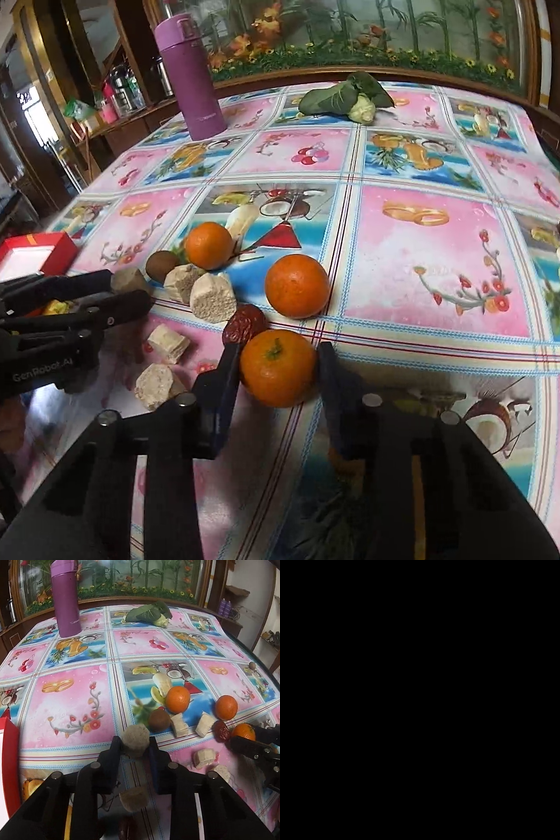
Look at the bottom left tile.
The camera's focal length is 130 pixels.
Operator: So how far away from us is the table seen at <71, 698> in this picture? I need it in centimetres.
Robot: 15.8 cm
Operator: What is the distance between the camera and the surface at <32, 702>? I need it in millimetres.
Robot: 145 mm
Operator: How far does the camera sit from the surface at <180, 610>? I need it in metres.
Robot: 0.419 m
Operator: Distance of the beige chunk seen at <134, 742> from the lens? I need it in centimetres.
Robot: 10.5 cm
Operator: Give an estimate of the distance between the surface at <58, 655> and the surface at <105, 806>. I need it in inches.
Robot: 10.4 in
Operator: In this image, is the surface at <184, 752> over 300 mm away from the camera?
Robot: No
